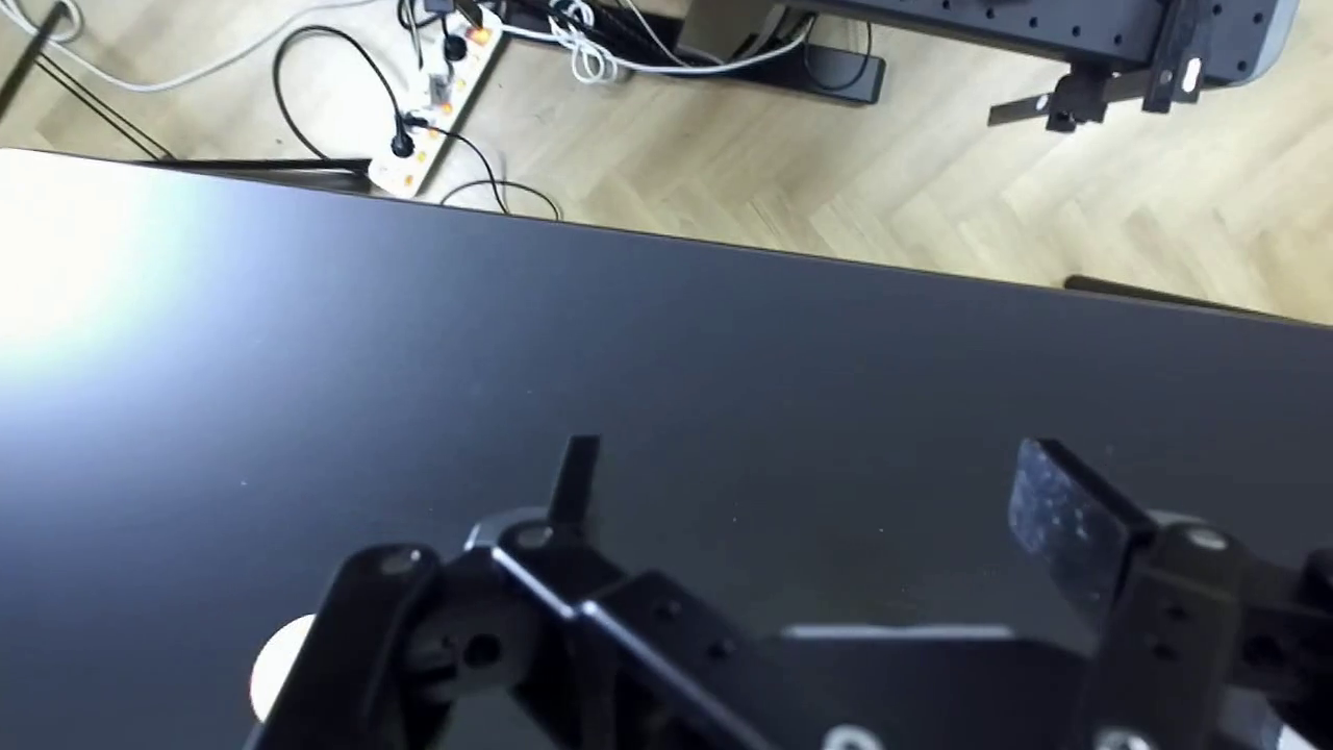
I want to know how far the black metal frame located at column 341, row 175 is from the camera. approx. 123.4 cm
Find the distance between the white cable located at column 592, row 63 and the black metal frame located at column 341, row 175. approx. 44.5 cm
